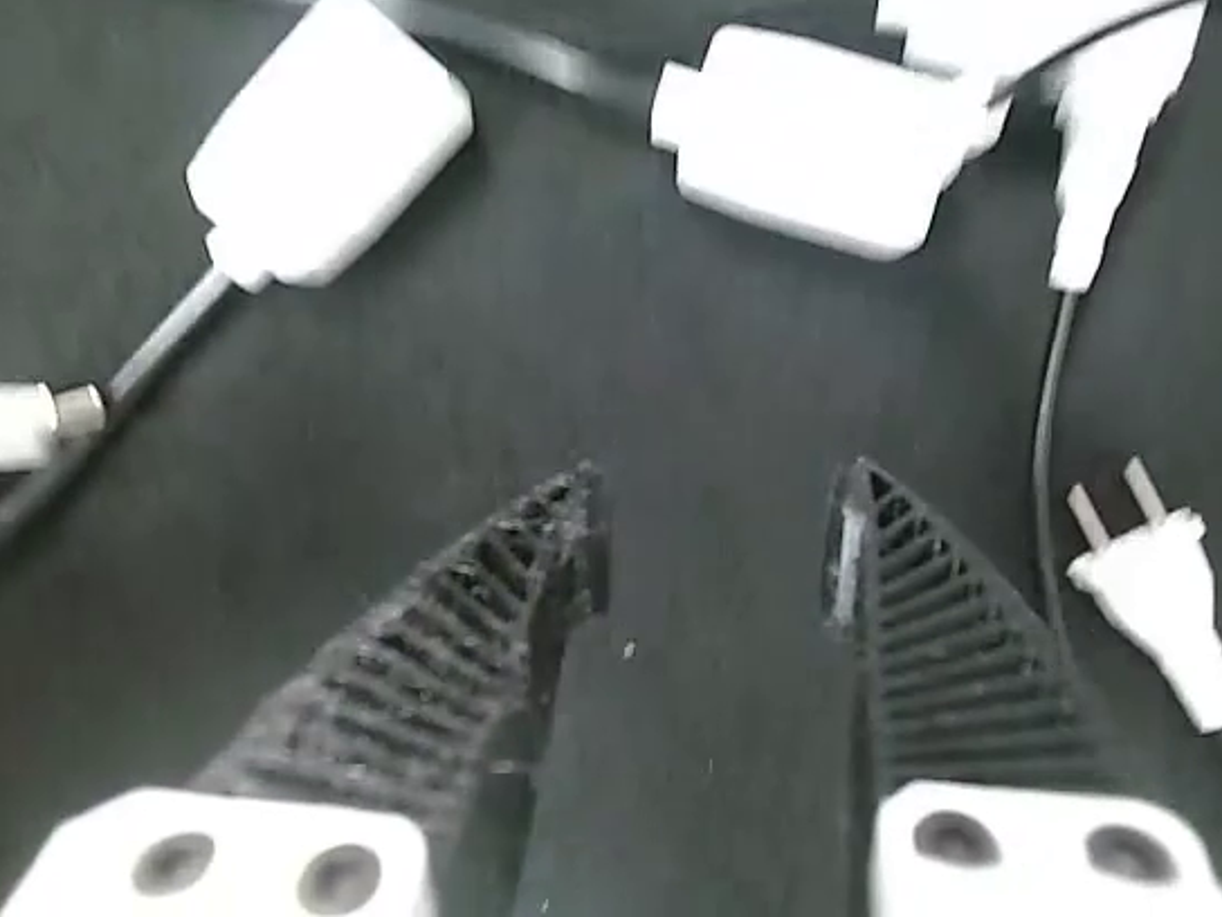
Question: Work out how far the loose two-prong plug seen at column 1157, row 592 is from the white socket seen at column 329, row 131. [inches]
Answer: 7.1 inches

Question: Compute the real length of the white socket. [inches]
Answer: 2.3 inches

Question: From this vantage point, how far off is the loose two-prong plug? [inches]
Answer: 7.9 inches

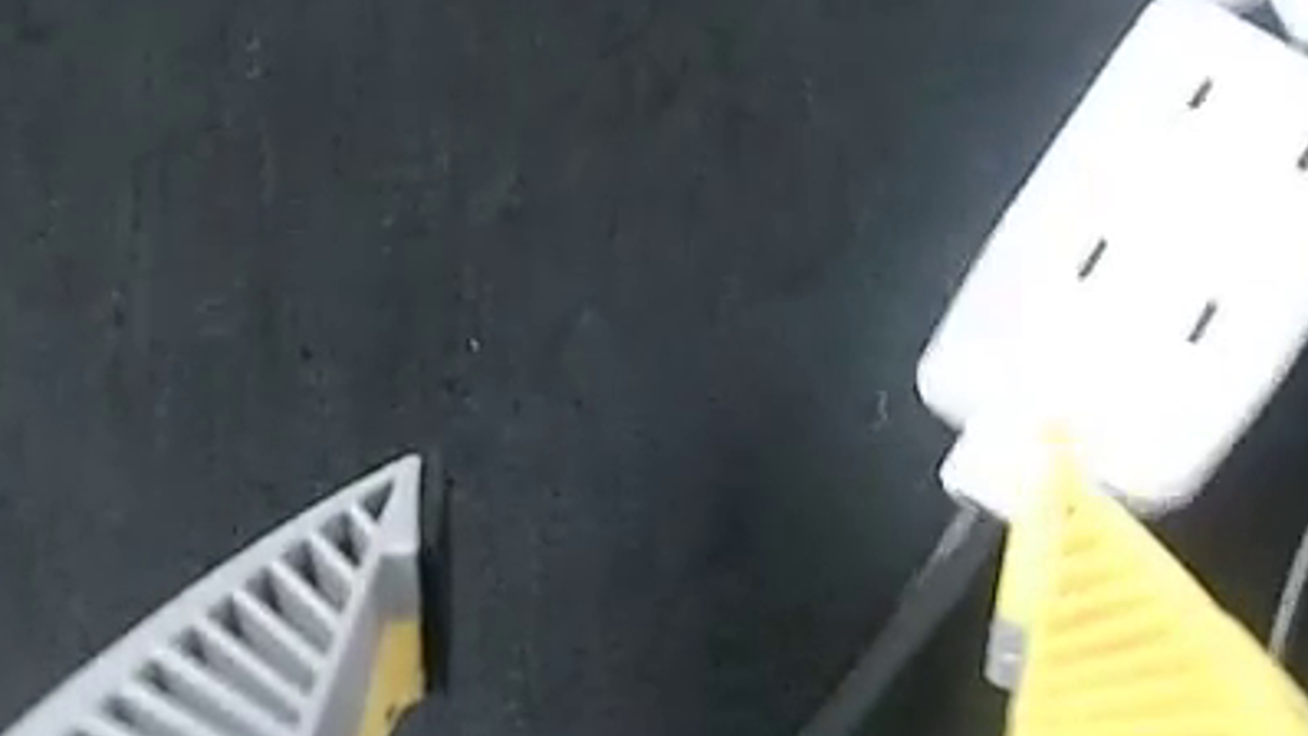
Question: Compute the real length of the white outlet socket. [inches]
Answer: 2.3 inches

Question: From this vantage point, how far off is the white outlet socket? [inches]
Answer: 6.0 inches

